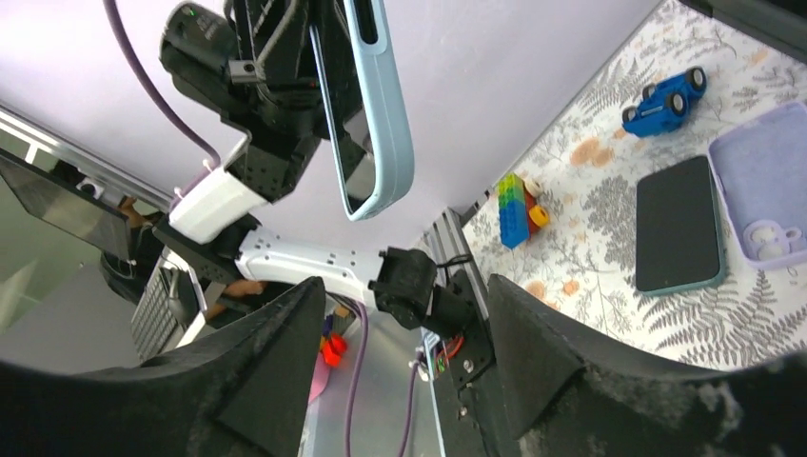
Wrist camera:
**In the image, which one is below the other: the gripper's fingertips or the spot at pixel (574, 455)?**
The spot at pixel (574, 455)

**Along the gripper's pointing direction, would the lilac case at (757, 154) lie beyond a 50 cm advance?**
Nope

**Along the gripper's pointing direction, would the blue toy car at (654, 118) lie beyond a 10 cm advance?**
Yep

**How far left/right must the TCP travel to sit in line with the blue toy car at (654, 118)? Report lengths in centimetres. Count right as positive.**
26.1

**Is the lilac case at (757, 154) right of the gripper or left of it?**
right

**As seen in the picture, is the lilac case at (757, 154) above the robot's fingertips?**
Yep

